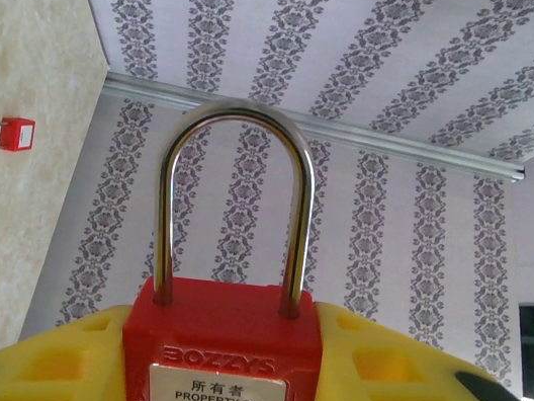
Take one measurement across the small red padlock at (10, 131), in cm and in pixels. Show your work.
Physical size: about 4.0 cm
Edges: (10, 117), (10, 151)
Size in the image = 151 - 117 = 34 px
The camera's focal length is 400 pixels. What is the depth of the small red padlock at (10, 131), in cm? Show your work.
Distance = focal length * physical size / size in the image = 400 * 4.0 / 34 = 47.1 cm
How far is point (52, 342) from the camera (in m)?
0.073
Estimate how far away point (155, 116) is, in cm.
87.7
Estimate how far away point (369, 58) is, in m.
0.669
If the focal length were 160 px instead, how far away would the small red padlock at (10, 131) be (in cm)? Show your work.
Distance = focal length * physical size / size in the image = 160 * 4.0 / 34 = 18.8 cm
